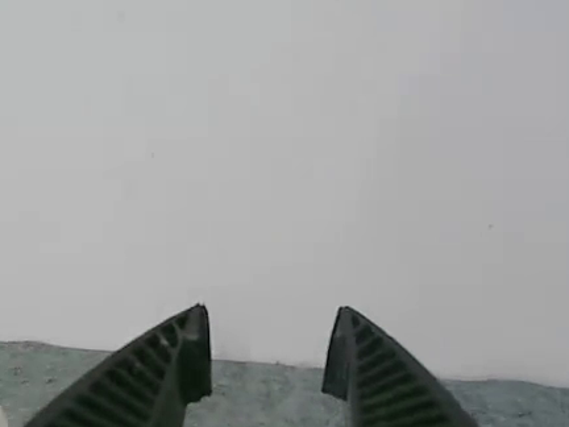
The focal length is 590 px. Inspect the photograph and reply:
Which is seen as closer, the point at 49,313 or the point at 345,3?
the point at 345,3

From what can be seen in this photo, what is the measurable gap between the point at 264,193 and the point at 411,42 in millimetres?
150

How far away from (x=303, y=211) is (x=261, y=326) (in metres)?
0.11

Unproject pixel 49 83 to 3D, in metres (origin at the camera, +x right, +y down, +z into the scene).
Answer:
(-0.183, -0.101, 0.456)

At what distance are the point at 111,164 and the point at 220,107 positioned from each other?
104mm

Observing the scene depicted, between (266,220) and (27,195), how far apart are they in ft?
0.67

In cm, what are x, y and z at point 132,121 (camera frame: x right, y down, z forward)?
(-11.7, -7.1, 45.4)

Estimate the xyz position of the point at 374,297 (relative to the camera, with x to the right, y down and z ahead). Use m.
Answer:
(0.069, 0.064, 0.461)

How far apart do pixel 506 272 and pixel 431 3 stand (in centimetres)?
19.4

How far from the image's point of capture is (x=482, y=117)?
15.77 inches

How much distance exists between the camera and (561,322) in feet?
1.43

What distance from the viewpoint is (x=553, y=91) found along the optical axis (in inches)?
15.20

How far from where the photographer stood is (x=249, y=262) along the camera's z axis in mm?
473

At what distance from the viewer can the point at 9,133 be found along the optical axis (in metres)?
0.47

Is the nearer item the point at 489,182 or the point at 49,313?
the point at 489,182

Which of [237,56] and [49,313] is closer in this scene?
[237,56]

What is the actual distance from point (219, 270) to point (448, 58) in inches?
9.25

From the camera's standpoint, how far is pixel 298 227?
0.46 metres

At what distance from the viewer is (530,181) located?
408mm

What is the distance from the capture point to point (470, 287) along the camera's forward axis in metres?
0.44

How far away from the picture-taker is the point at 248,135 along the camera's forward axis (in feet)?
1.44
